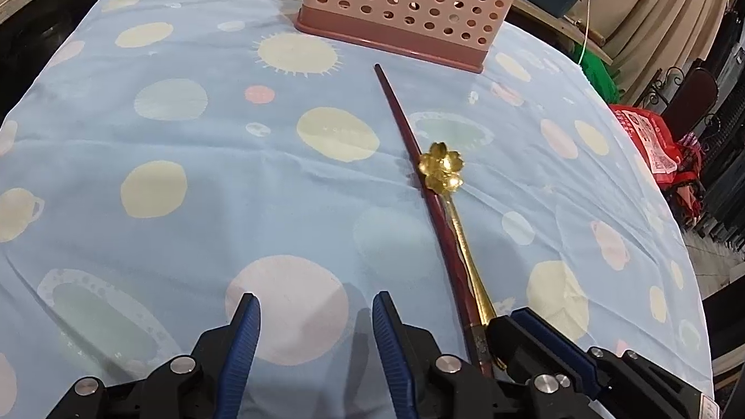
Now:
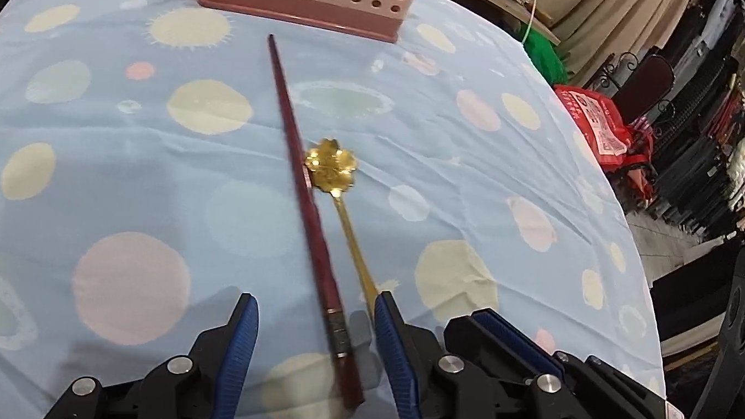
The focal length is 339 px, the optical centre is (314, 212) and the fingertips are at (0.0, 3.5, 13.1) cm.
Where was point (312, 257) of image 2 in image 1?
[452, 278]
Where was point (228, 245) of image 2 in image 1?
[380, 269]
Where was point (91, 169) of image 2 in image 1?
[230, 191]
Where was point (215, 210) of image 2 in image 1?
[364, 237]
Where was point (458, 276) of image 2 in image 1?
[559, 293]
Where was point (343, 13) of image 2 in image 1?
[436, 44]
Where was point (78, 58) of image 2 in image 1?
[189, 77]
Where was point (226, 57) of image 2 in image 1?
[341, 85]
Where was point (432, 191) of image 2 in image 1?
[535, 218]
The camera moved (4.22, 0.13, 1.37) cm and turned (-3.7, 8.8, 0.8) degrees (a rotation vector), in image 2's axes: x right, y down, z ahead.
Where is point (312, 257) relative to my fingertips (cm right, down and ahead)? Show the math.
Same point in image 1: (452, 278)
Lens distortion: too large to triangulate
Estimated depth ≈ 14.4 cm
Right of the camera = (x - centre x) * depth / focal length = (312 - 314) * 14.4 / 339 = -0.1 cm
Down from the camera = (y - centre y) * depth / focal length = (257 - 212) * 14.4 / 339 = 1.9 cm
From the fingertips = (right, down, depth) - fingertips = (-0.1, 1.9, 14.4) - (0.0, 3.5, 13.1) = (-0.1, -1.6, 1.3) cm
Between the fingers? no
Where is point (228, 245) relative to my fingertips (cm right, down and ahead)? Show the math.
Same point in image 1: (380, 269)
Lens distortion: small
Without the rotation = (380, 269) rotated by (3.7, -8.8, -0.8) degrees = (327, 245)
Shift in x = 327 - 228 = 99 px
Pixels from centre = 327 - 314 = 13 px
Depth = (focal length * move right - pixels from centre * move ahead) / shift = (339 * 4.22 - 13 * 1.37) / 99 = (1430.58 - 17.81) / 99 = 1412.77 / 99 = 14.3 cm
Right of the camera = (x - centre x) * depth / focal length = (228 - 314) * 14.3 / 339 = -3.6 cm
Down from the camera = (y - centre y) * depth / focal length = (245 - 212) * 14.3 / 339 = 1.4 cm
From the fingertips = (right, down, depth) - fingertips = (-3.6, 1.4, 14.3) - (0.0, 3.5, 13.1) = (-3.6, -2.1, 1.2) cm
Between the fingers? no
